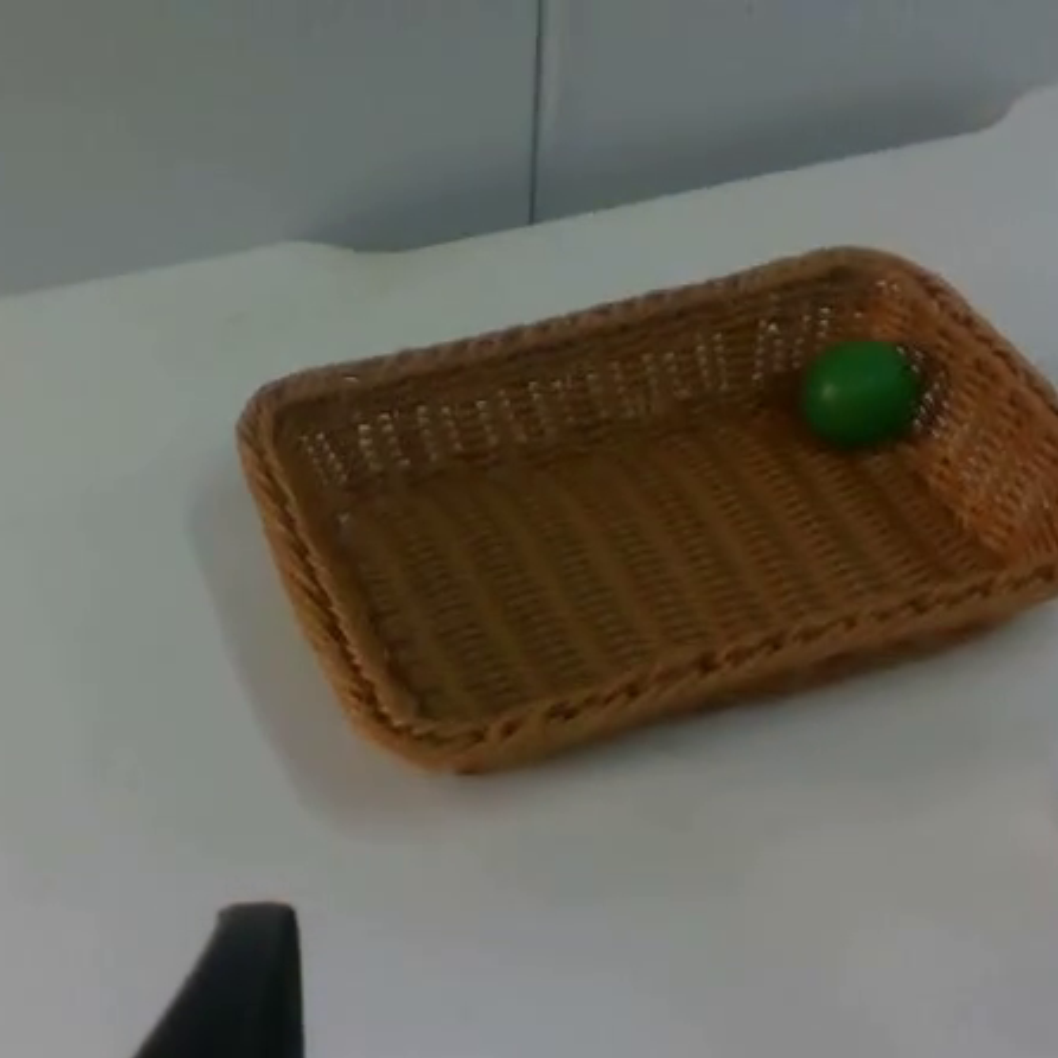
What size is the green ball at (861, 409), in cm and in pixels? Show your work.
Real size ≈ 4.3 cm
Edges: (861, 342), (861, 447)
Apparent size = 447 − 342 = 105 px
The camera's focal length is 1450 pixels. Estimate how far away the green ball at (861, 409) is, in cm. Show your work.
Depth = focal length × real size ÷ apparent size = 1450 × 4.3 ÷ 105 = 59.4 cm
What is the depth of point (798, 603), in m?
0.566
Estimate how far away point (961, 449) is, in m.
0.589
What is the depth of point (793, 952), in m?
0.479
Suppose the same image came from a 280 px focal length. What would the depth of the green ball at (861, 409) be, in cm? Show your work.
Depth = focal length × real size ÷ apparent size = 280 × 4.3 ÷ 105 = 11.5 cm
